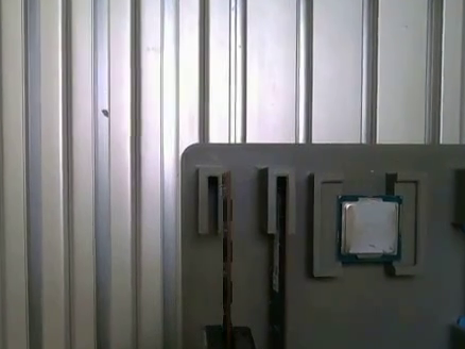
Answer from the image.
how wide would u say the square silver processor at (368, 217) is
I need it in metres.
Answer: Approximately 0.032 metres.
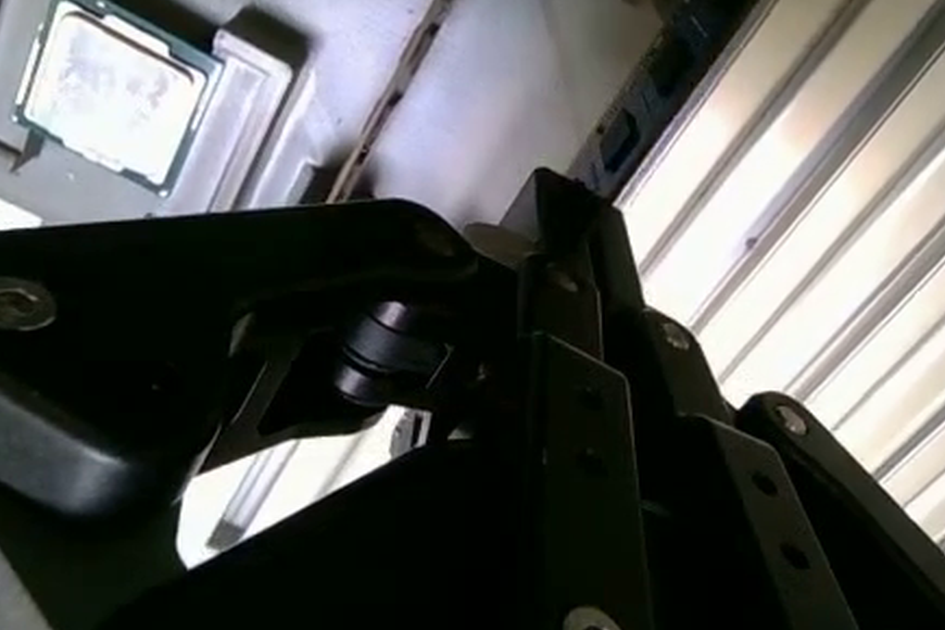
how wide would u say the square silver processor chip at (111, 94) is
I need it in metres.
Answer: Approximately 0.035 metres.
